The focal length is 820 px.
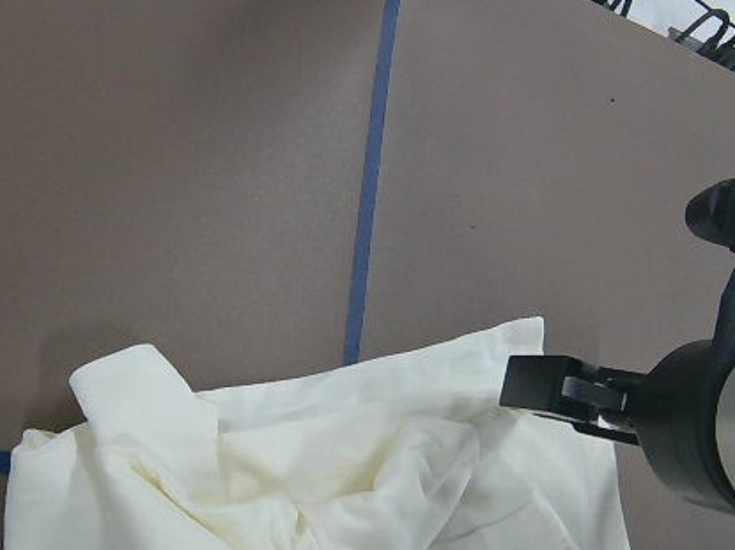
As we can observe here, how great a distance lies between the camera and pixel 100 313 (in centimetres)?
39.0

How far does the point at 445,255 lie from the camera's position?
0.50 m

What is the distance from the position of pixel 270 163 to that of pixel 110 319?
0.414 feet

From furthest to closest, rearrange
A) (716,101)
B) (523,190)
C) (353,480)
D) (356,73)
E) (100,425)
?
(716,101) → (523,190) → (356,73) → (353,480) → (100,425)

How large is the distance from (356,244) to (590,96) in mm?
237

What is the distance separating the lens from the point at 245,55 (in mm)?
468

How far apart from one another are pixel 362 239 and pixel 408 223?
0.03m

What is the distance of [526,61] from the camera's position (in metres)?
0.58

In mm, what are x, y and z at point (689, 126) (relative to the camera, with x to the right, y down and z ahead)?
(246, -114, 644)

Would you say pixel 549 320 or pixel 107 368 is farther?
pixel 549 320

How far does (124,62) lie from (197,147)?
5.8cm

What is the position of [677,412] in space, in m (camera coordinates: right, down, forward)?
(0.112, 0.050, 0.303)

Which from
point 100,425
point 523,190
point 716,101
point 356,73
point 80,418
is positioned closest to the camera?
point 100,425

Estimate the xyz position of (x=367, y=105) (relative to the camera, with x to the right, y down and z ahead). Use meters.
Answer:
(0.000, -0.103, 0.501)

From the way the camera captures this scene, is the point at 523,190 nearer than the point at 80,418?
No

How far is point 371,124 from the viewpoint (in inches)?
19.61

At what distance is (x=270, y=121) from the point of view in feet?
1.52

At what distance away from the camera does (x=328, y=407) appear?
422 millimetres

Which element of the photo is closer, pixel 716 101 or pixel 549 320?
pixel 549 320

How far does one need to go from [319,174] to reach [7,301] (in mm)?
183

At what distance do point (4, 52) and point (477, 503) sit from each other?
0.34m

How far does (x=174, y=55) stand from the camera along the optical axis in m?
0.45

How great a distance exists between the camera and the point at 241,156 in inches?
17.69
